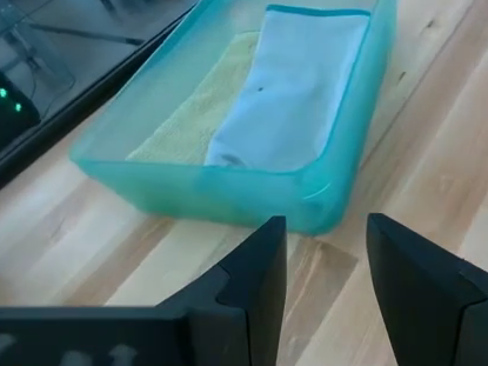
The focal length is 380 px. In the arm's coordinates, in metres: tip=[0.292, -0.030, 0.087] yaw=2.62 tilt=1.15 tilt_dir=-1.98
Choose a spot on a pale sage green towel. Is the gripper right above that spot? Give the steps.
Pale sage green towel: at (198, 108)
Spot straight below the gripper: (365, 353)
Error right in the image ≈ -0.103 m
Error up in the image ≈ 0.181 m
Image right, in the arm's axes = (cos(yaw), sin(yaw)) = (cos(2.62), sin(2.62)) = (-0.867, 0.498)
Image up, in the arm's axes = (-sin(yaw), cos(yaw)) = (-0.498, -0.867)
Move = error right · image right + error up · image up = -0.103 · (-0.867, 0.498) + 0.181 · (-0.498, -0.867) = (-0.001, -0.208) m
Goal = tip + move = (0.292, -0.030) + (-0.001, -0.208) = (0.291, -0.238) m
Length of the move = √((-0.001)² + (-0.208)²) = 0.208 m
Lined up (within 0.02 m)? 0.208 ≥ 0.02, so no
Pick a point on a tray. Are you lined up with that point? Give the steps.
Tray: at (261, 185)
Spot straight below the gripper: (365, 353)
Error right in the image ≈ -0.038 m
Error up in the image ≈ 0.069 m
Image right, in the arm's axes = (cos(yaw), sin(yaw)) = (cos(2.62), sin(2.62)) = (-0.867, 0.498)
Image up, in the arm's axes = (-sin(yaw), cos(yaw)) = (-0.498, -0.867)
Move = error right · image right + error up · image up = -0.038 · (-0.867, 0.498) + 0.069 · (-0.498, -0.867) = (-0.001, -0.079) m
Goal = tip + move = (0.292, -0.030) + (-0.001, -0.079) = (0.291, -0.109) m
Length of the move = √((-0.001)² + (-0.079)²) = 0.079 m
Lined up (within 0.02 m)? 0.079 ≥ 0.02, so no
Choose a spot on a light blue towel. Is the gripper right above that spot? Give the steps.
Light blue towel: at (292, 84)
Spot straight below the gripper: (365, 353)
Error right in the image ≈ -0.023 m
Error up in the image ≈ 0.175 m
Image right, in the arm's axes = (cos(yaw), sin(yaw)) = (cos(2.62), sin(2.62)) = (-0.867, 0.498)
Image up, in the arm's axes = (-sin(yaw), cos(yaw)) = (-0.498, -0.867)
Move = error right · image right + error up · image up = -0.023 · (-0.867, 0.498) + 0.175 · (-0.498, -0.867) = (-0.067, -0.163) m
Goal = tip + move = (0.292, -0.030) + (-0.067, -0.163) = (0.225, -0.193) m
Length of the move = √((-0.067)² + (-0.163)²) = 0.176 m
Lined up (within 0.02 m)? 0.176 ≥ 0.02, so no
